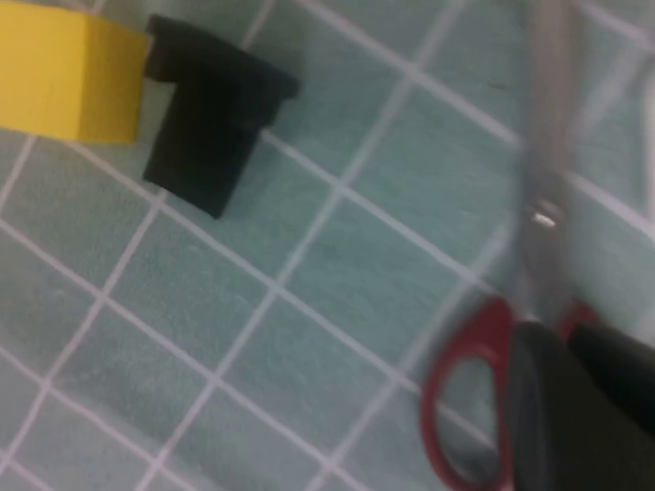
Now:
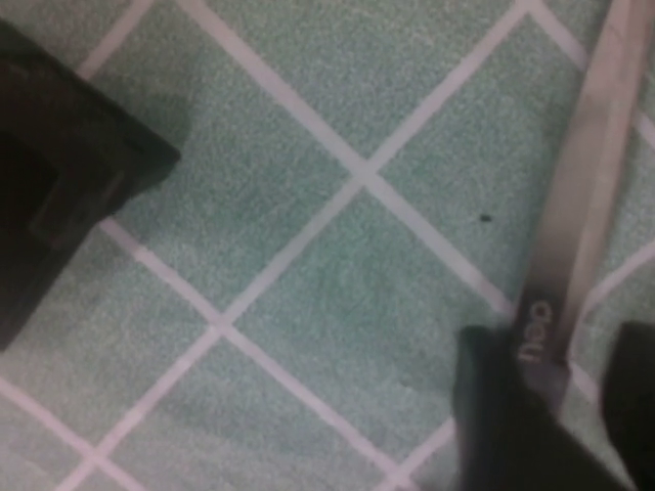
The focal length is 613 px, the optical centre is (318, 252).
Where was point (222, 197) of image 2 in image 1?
[330, 106]
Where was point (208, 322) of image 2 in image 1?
[332, 187]
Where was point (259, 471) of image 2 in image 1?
[377, 281]
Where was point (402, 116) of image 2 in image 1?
[432, 32]
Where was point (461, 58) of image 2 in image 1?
out of view
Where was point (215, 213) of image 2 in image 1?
[327, 116]
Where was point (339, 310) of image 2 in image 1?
[412, 165]
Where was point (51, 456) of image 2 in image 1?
[250, 288]
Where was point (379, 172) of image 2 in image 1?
[423, 71]
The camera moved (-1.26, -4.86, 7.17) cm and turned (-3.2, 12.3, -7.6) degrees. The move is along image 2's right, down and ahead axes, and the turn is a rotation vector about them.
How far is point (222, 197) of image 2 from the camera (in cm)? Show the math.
Match in image 1: (330, 106)
Lens distortion: small
Corrected for the turn = (330, 106) rotated by (3.2, -12.3, 7.6) degrees = (219, 61)
Parallax in y = 61 - 197 = -136 px
Pixels from centre = 61 - 252 = -191 px
Depth = (focal length * move down - pixels from centre * move ahead) / parallax = (613 * (-4.86) - (-191) * 7.17) / (-136) = (-2979.18 - (-1369.47)) / (-136) = -1609.71 / (-136) = 11.8 cm
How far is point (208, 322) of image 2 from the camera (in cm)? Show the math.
Match in image 1: (332, 187)
Lens distortion: small
Corrected for the turn = (332, 187) rotated by (3.2, -12.3, 7.6) degrees = (210, 144)
Parallax in y = 144 - 322 = -178 px
Pixels from centre = 144 - 252 = -108 px
Depth = (focal length * move down - pixels from centre * move ahead) / parallax = (613 * (-4.86) - (-108) * 7.17) / (-178) = (-2979.18 - (-774.36)) / (-178) = -2204.82 / (-178) = 12.4 cm
